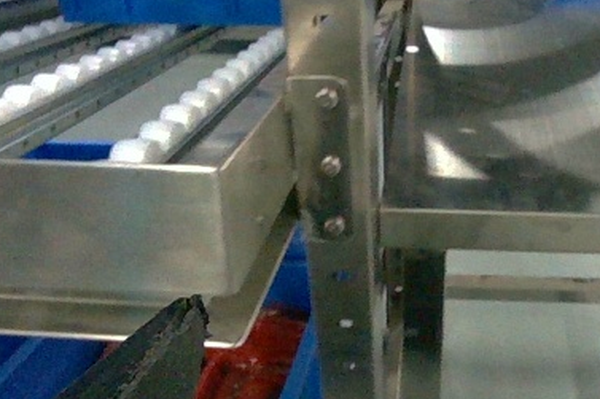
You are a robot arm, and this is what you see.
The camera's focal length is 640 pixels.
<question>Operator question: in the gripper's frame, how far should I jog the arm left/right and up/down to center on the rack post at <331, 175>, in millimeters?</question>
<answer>Left: 57 millimeters; down: 146 millimeters.</answer>
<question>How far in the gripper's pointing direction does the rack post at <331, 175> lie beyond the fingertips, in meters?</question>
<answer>0.291 meters.</answer>
